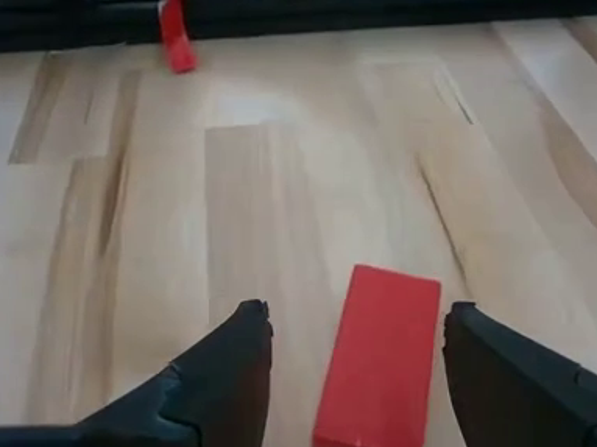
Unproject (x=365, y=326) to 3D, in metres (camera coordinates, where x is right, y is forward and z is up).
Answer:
(0.022, 0.161, -0.033)

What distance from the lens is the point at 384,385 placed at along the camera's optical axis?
14.8cm

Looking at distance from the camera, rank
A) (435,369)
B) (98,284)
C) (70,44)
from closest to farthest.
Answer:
1. (435,369)
2. (98,284)
3. (70,44)

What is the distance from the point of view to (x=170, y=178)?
22.2 cm

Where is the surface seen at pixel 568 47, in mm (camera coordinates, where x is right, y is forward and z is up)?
(161, 296, 105)

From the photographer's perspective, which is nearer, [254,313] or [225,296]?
[254,313]

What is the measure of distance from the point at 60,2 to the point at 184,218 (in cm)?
16.5

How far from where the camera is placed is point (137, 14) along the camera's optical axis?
287mm

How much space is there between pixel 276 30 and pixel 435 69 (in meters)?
0.096

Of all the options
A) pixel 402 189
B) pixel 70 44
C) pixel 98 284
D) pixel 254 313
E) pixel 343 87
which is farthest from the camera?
pixel 70 44

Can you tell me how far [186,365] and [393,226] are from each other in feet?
0.462

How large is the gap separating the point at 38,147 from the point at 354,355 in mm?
176

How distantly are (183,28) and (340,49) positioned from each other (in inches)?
3.49

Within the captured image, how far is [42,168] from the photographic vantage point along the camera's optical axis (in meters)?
0.225

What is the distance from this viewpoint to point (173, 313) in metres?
0.177

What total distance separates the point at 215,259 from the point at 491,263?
4.15 inches

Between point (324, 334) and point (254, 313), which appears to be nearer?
point (254, 313)

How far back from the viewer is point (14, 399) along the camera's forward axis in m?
0.156

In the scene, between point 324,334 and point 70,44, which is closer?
point 324,334

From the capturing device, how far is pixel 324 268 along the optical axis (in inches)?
7.46

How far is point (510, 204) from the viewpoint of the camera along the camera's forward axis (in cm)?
21.1

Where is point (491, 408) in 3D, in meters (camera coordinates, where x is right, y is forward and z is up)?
(0.031, 0.080, -0.030)

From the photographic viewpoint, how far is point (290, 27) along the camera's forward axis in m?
0.301
